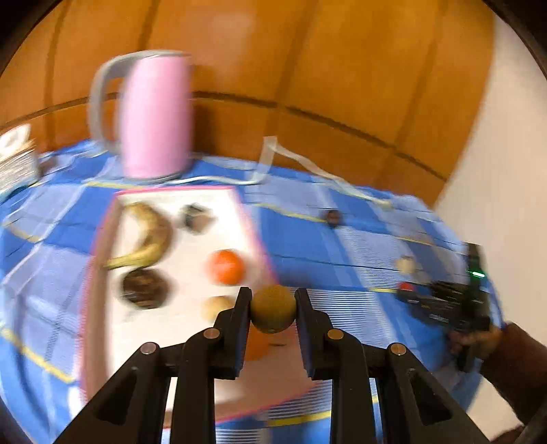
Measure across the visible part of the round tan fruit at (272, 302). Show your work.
Real span: about 2.6 cm
Opposite edges: (272, 284), (274, 333)
Span in pixels = sqrt((274 - 272)^2 + (333 - 284)^2) = 49 px
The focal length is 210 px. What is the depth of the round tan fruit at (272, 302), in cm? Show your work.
Depth = focal length * real span / span in pixels = 210 * 2.6 / 49 = 11.1 cm
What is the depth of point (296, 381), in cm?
15.8
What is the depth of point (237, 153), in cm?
51.5
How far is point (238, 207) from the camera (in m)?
0.295
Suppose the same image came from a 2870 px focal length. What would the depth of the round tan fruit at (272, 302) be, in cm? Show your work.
Depth = focal length * real span / span in pixels = 2870 * 2.6 / 49 = 152.3 cm
